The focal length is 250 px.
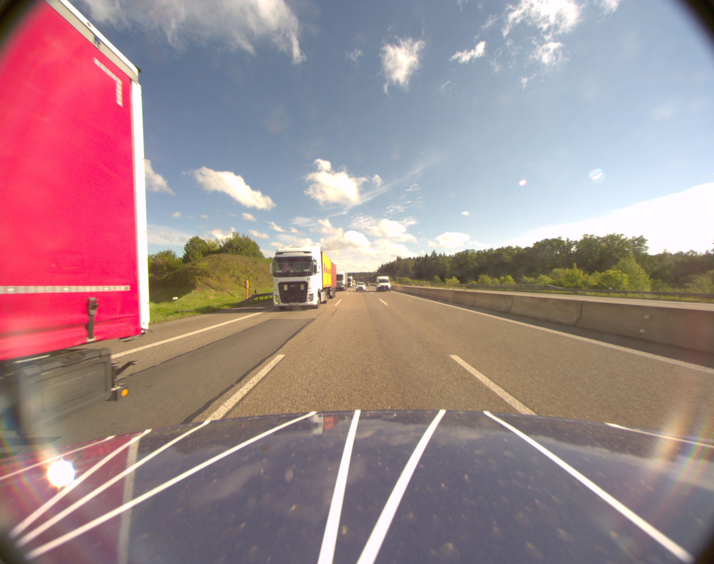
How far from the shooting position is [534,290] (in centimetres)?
3761

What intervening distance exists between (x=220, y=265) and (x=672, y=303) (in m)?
41.3

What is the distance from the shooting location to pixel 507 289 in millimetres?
43690

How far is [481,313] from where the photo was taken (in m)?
11.9

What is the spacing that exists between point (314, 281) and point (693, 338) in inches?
525

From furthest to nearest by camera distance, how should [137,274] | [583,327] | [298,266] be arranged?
1. [298,266]
2. [583,327]
3. [137,274]

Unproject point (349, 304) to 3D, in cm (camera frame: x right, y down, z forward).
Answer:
(-65, 148, 1835)

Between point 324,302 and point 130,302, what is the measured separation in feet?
51.6

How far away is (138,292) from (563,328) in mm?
10489

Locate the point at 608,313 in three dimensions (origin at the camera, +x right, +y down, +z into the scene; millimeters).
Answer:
(6909, 786, 6941)

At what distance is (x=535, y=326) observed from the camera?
8.51 m

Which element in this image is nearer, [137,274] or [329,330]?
[137,274]

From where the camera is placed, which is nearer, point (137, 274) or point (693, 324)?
point (137, 274)

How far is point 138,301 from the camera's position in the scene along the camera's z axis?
2.73m

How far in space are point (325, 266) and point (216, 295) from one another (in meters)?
13.0

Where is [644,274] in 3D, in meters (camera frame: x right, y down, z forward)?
(49.34, -1.69, 43.25)

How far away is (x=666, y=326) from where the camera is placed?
5.62m

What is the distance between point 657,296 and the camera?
22963 millimetres

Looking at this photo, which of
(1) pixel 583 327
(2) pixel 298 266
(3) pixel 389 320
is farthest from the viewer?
(2) pixel 298 266

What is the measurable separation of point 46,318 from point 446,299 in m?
19.7

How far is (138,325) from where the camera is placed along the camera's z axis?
2.72 meters

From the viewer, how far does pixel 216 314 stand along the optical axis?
14.4 meters
